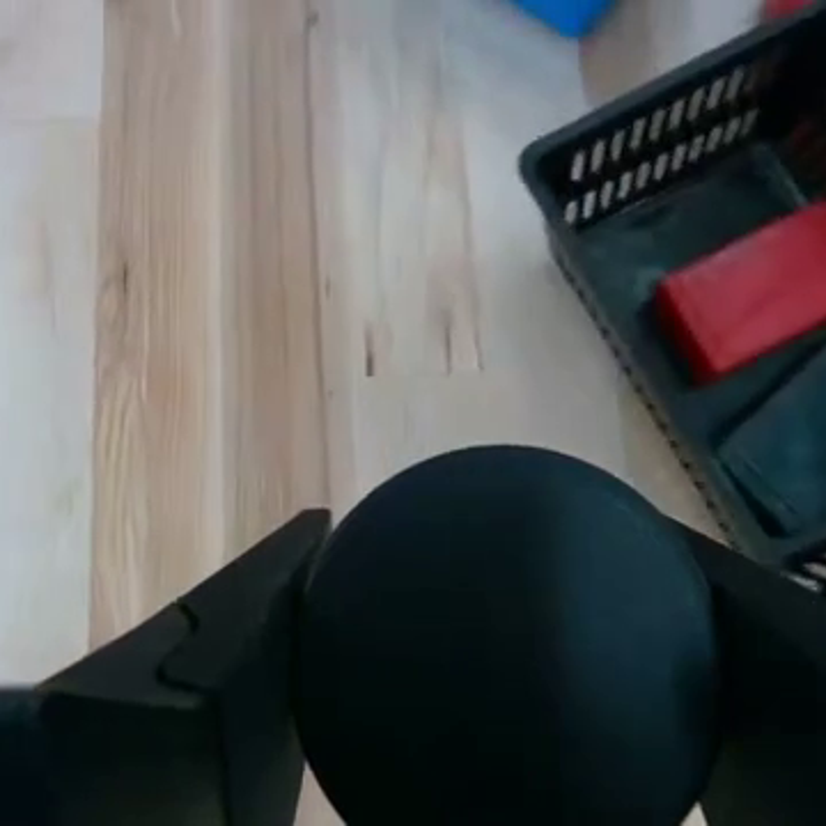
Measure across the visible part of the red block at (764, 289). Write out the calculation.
Real span ≈ 3.5 cm
Edge pixels: (739, 239), (789, 337)
Apparent span = √((789 - 739)² + (337 - 239)²) = 110 px
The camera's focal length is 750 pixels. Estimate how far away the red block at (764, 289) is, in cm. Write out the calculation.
Distance = focal length × real span / apparent span = 750 × 3.5 / 110 = 23.9 cm
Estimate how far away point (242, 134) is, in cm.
26.8
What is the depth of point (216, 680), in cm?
6.1
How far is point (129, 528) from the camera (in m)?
0.241
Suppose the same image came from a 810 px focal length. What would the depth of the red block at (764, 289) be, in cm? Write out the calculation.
Distance = focal length × real span / apparent span = 810 × 3.5 / 110 = 25.8 cm
